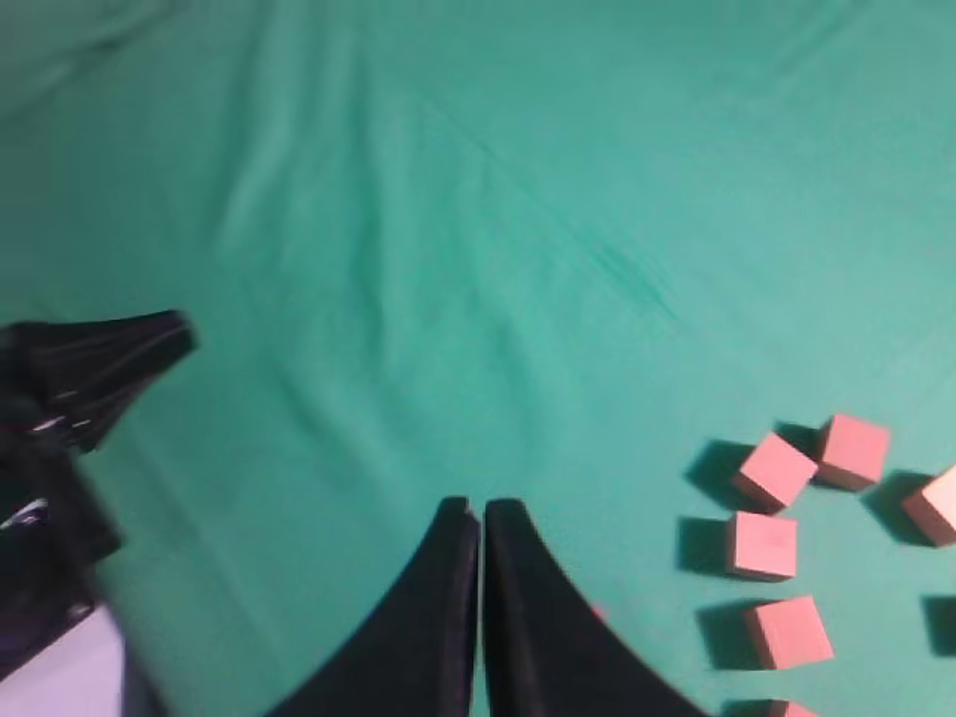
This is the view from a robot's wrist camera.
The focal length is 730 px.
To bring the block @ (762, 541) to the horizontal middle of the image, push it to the left.
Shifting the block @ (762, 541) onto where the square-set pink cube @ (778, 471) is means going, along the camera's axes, 0.013 meters right, 0.035 meters up and 0.011 meters forward.
